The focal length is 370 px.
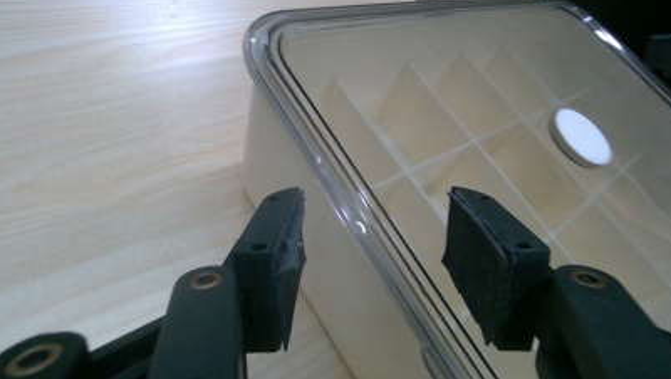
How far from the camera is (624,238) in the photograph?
0.210m

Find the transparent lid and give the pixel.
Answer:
(453, 109)

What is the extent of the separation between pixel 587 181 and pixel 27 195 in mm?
299

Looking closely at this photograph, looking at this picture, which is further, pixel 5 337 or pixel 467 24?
pixel 467 24

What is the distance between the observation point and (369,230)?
10.8 cm

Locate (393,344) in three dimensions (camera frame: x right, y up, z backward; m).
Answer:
(0.020, -0.052, -0.122)

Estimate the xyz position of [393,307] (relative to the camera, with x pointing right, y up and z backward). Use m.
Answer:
(0.018, -0.037, -0.112)

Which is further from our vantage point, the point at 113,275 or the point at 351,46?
the point at 351,46

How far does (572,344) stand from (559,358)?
0.010 m

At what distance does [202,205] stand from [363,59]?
4.38 inches

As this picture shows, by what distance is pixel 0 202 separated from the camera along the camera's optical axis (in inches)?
6.00

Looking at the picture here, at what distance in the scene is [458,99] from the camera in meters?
0.261

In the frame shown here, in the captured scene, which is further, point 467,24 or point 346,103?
point 467,24

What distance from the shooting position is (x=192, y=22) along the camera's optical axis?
24.6 cm

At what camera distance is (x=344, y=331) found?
5.89 inches

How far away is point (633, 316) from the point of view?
0.183 feet

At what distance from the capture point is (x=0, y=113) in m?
0.172

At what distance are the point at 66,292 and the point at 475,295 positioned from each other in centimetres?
15.2
